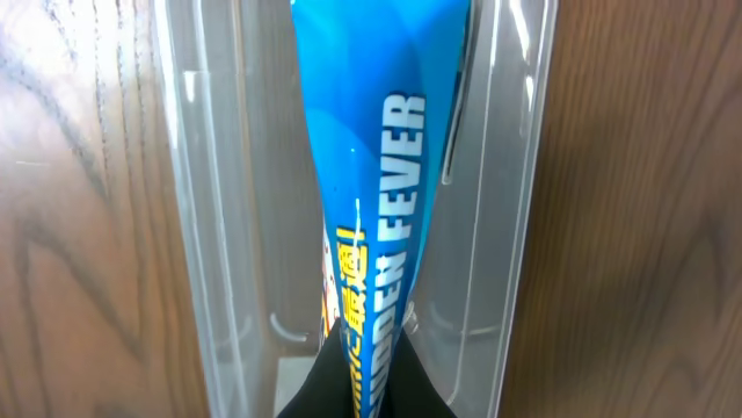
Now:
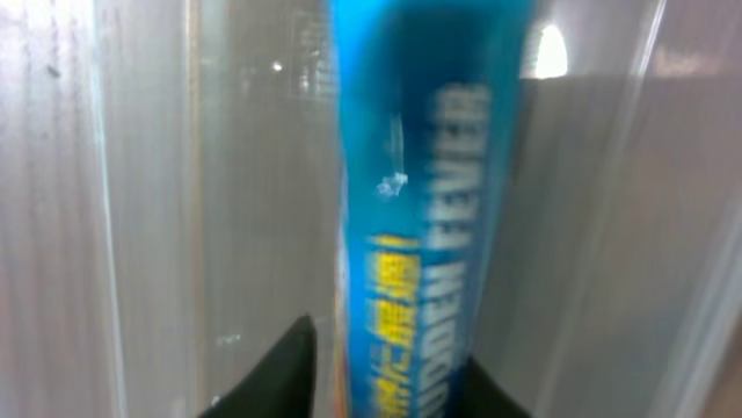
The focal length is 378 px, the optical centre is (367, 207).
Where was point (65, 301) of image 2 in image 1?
[184, 247]
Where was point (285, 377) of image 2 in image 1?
on the gripper
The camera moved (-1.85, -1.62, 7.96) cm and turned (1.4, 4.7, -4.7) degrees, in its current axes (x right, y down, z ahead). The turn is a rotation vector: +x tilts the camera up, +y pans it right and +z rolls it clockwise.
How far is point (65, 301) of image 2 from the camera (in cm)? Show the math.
In image 1: (184, 247)
Lens distortion: small
Corrected for the turn = (184, 247) rotated by (-1.4, -4.7, 4.7) degrees = (140, 241)
Shift in x = 140 − 65 = 75 px
Pixels from centre = 140 − 367 = -227 px
Depth = (focal length × move right − pixels from centre × move ahead) / shift = (378 × (-1.85) − (-227) × 7.96) / 75 = (-699.3 − (-1806.92)) / 75 = 1107.62 / 75 = 14.8 cm
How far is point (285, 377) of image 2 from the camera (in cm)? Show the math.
In image 1: it moves with the camera, so can't triangulate
Depth ≈ 6.9 cm
